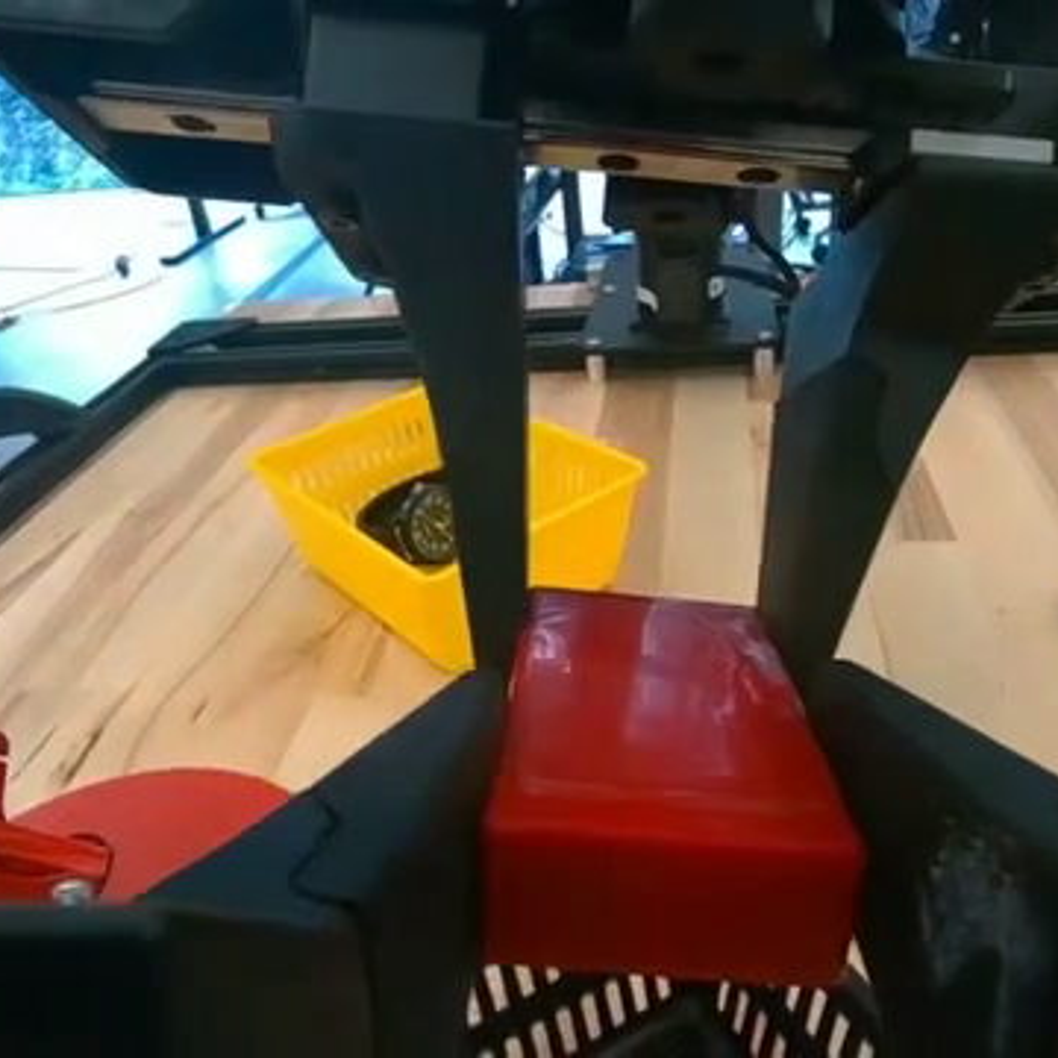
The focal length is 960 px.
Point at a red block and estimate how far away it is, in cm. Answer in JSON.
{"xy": [671, 839], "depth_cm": 8.4}
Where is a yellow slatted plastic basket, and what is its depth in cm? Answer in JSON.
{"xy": [339, 465], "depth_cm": 45.7}
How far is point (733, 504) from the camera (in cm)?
47.0
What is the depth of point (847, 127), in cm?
12.8
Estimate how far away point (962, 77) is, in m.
0.119
